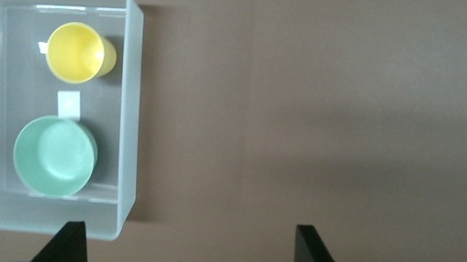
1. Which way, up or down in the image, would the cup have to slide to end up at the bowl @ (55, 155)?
down
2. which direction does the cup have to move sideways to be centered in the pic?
right
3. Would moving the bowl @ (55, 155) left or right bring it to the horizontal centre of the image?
right
